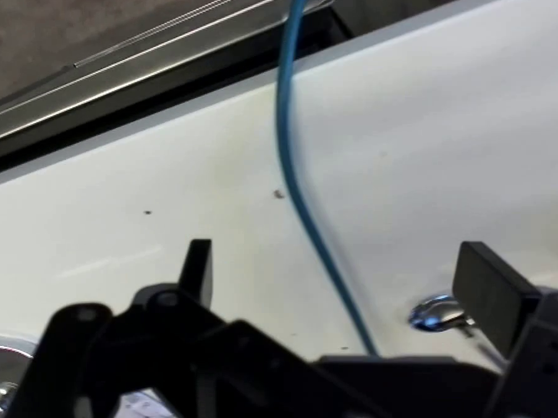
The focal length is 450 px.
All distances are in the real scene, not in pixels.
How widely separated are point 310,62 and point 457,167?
0.12 metres

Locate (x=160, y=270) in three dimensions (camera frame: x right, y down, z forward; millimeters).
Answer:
(-96, 50, 362)

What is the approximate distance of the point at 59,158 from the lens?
32.1 centimetres

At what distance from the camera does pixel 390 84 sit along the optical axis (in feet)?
0.96

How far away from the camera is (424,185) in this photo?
32.5 centimetres

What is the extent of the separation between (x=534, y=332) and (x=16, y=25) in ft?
4.68

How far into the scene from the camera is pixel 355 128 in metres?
0.31

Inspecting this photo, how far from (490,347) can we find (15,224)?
398 millimetres

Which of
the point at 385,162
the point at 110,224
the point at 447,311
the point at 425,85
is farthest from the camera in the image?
the point at 447,311

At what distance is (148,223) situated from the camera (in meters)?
0.34

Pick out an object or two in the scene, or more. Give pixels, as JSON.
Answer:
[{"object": "blue cable", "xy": [283, 123]}]

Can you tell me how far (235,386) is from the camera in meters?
0.09

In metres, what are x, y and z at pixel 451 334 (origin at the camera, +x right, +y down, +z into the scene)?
(0.142, 0.105, 0.387)

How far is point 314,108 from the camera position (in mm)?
300

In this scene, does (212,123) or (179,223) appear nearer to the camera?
(212,123)

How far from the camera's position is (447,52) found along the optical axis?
0.929 feet

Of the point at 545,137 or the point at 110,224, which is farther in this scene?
the point at 110,224

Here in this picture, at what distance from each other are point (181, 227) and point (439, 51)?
212 mm
